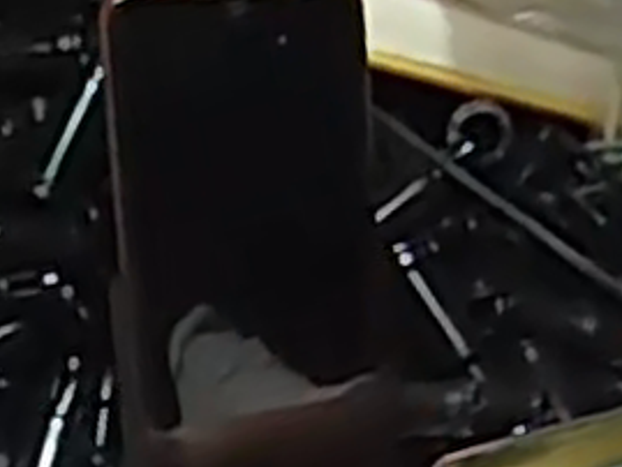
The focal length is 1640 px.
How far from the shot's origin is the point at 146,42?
47.0cm

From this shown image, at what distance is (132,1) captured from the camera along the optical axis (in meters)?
0.467

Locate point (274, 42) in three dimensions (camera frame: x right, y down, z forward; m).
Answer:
(-0.011, -0.055, 0.480)

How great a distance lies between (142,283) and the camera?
1.588ft

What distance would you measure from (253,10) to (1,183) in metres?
0.121

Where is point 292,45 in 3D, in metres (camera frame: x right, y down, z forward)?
(-0.005, -0.055, 0.482)

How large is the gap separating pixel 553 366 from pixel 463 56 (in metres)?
0.162

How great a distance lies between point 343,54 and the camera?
1.605 feet

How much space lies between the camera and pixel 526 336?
1.812 feet

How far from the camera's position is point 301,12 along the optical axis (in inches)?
18.93

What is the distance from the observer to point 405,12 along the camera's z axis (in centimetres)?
64.8

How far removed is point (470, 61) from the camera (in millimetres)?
659

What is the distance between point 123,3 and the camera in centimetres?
46.7

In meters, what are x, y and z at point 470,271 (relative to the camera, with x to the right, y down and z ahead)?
(0.056, 0.013, 0.576)
